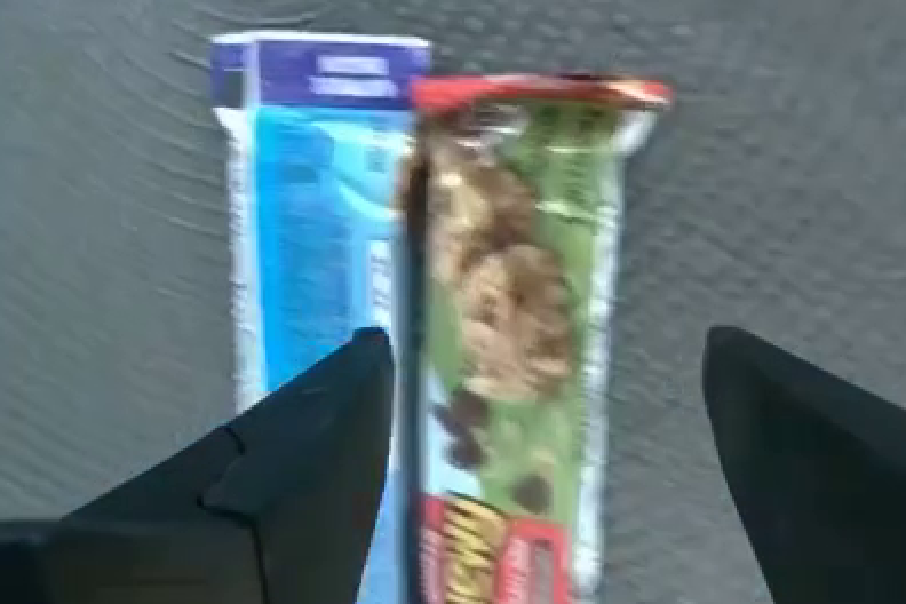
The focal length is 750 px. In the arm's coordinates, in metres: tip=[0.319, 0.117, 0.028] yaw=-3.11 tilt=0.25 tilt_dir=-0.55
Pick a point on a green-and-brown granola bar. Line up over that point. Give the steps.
Green-and-brown granola bar: pixel (522, 360)
Going straight down, the gripper lands at: (580, 327)
Gap right in the picture ≈ -0.010 m
Gap up in the picture ≈ -0.007 m
Picture right, in the arm's axes = (cos(yaw), sin(yaw)) = (cos(-3.11), sin(-3.11)) = (-1.000, -0.032)
Picture up, in the arm's axes = (-sin(yaw), cos(yaw)) = (0.032, -1.000)
Move = gap right * picture right + gap up * picture up = -0.010 * (-1.000, -0.032) + (-0.007) * (0.032, -1.000) = (0.010, 0.007) m
Target = tip + move = (0.319, 0.117) + (0.010, 0.007) = (0.329, 0.124) m
Distance to move = sqrt(0.010^2 + 0.007^2) = 0.012 m
Already lined up (within 0.02 m)? 0.012 < 0.02, so yes
